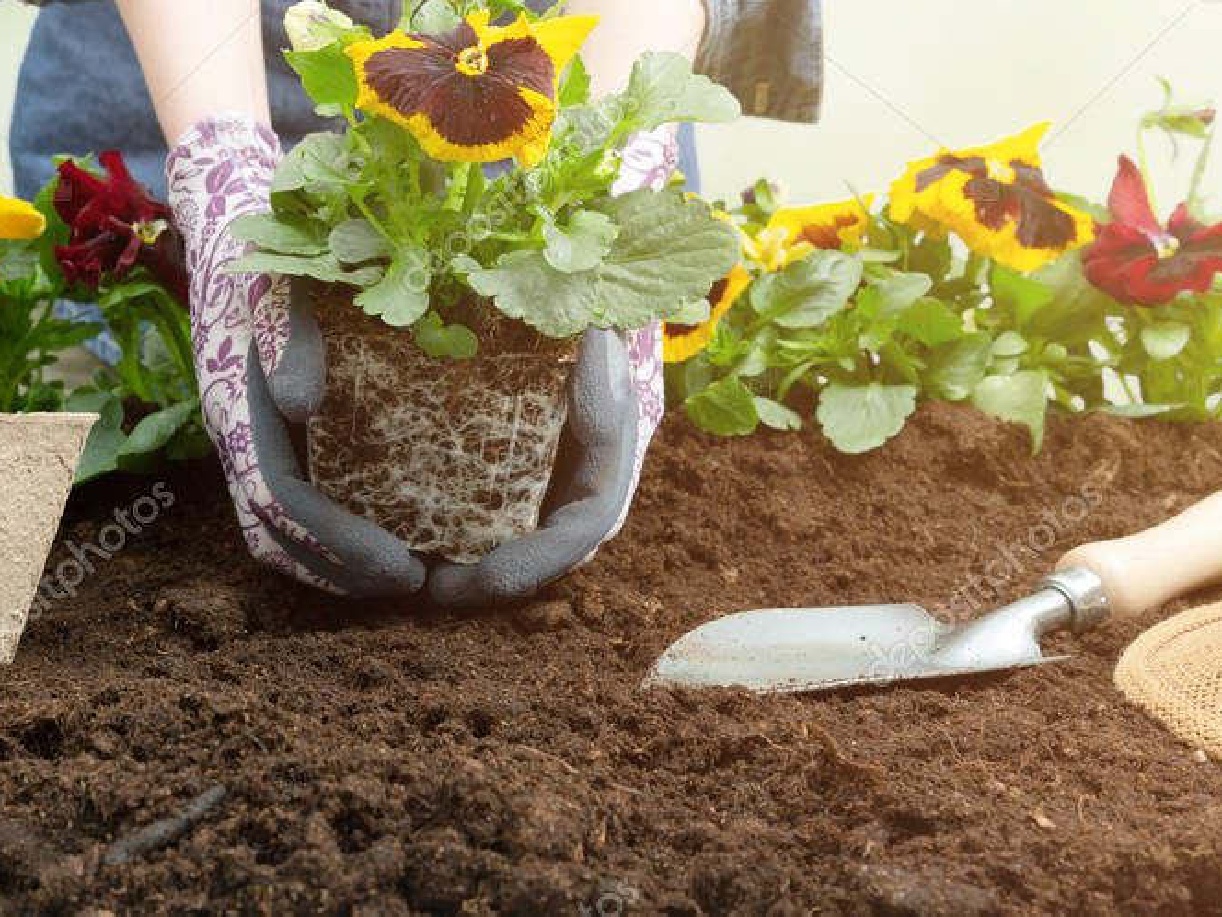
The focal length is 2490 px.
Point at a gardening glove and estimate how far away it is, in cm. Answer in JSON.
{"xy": [587, 441], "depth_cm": 83.4}
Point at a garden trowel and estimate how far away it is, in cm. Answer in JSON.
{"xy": [1013, 626], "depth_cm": 81.3}
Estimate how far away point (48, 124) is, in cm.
120.0
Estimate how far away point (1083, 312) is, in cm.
108.5
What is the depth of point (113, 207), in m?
0.975
